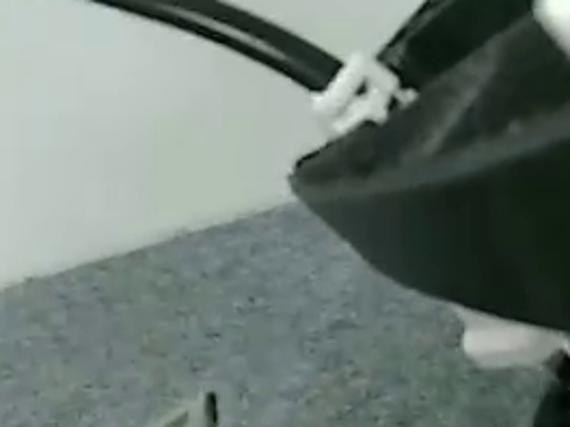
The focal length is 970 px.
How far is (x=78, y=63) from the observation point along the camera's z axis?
425 millimetres

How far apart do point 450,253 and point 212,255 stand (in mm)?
404

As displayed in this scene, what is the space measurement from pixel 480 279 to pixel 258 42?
0.049 meters

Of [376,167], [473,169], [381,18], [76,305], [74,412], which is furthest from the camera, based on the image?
[381,18]

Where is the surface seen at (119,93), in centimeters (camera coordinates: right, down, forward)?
(-7.4, -5.3, 44.1)

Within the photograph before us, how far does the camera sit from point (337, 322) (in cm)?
43.6

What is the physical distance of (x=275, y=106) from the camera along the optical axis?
0.484 metres

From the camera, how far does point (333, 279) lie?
0.460 meters

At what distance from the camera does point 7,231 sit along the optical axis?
44.9 cm

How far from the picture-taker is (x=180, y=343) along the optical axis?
1.399 feet

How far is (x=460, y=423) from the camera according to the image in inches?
15.17

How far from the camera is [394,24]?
493mm

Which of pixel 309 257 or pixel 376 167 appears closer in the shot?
pixel 376 167

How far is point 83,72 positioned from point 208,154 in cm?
7.8

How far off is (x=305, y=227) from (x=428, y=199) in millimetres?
418

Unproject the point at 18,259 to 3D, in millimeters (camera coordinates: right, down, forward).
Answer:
(-124, 22, 458)

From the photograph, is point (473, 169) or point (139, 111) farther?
point (139, 111)

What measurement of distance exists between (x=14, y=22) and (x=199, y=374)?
0.163m

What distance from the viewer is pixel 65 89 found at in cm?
42.8

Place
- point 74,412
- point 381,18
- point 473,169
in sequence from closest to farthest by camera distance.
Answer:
point 473,169
point 74,412
point 381,18

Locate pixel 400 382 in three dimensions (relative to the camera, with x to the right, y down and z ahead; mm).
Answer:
(48, 71, 405)

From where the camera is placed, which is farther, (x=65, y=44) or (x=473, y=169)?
(x=65, y=44)

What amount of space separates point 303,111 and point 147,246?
0.339 feet
